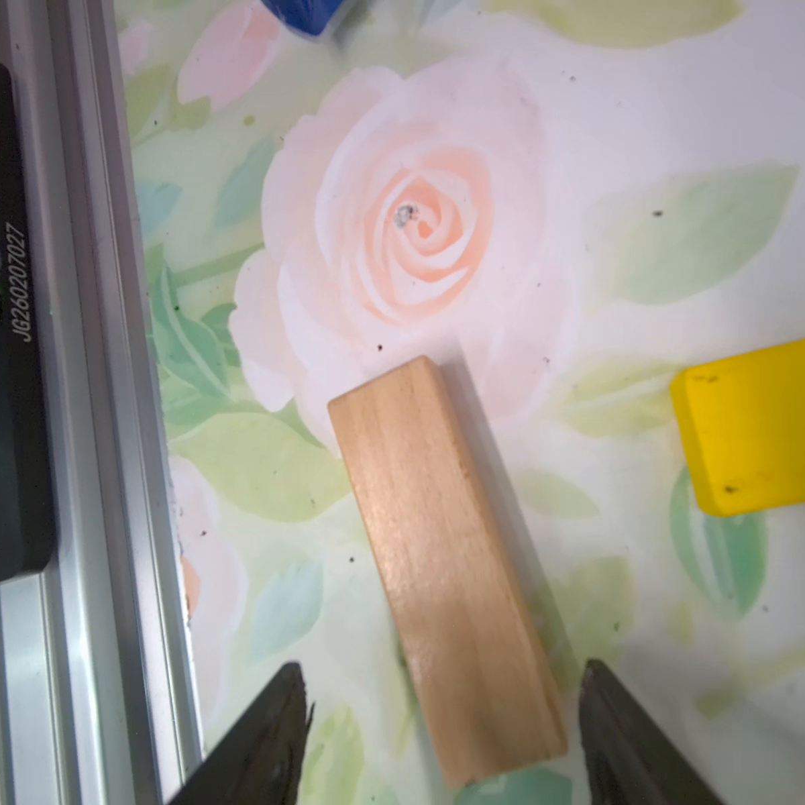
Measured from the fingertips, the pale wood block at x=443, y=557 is twenty-three millimetres away.
